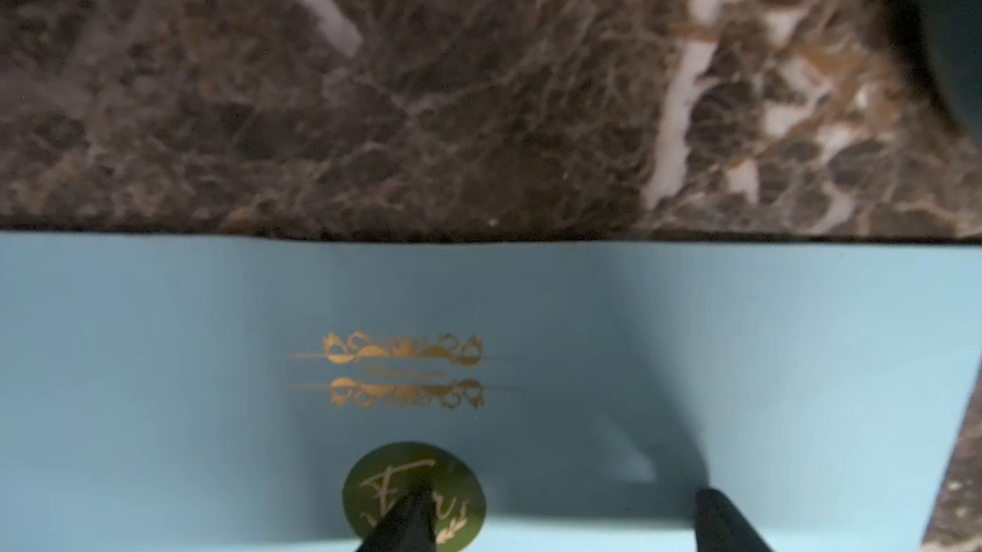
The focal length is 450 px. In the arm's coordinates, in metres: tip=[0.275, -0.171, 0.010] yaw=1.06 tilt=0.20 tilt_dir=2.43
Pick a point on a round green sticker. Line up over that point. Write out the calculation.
Round green sticker: pixel (381, 490)
Spot straight below the gripper: (553, 509)
Error right in the image ≈ -0.035 m
Error up in the image ≈ 0.007 m
Image right, in the arm's axes = (cos(yaw), sin(yaw)) = (cos(1.06), sin(1.06)) = (0.489, 0.872)
Image up, in the arm's axes = (-sin(yaw), cos(yaw)) = (-0.872, 0.489)
Move = error right × image right + error up × image up = -0.035 × (0.489, 0.872) + 0.007 × (-0.872, 0.489) = (-0.023, -0.027) m
New position = tip + move = (0.275, -0.171) + (-0.023, -0.027) = (0.252, -0.198) m
Distance to move = √((-0.023)² + (-0.027)²) = 0.035 m
Lined up before moving (within 0.02 m)? 0.035 ≥ 0.02, so no
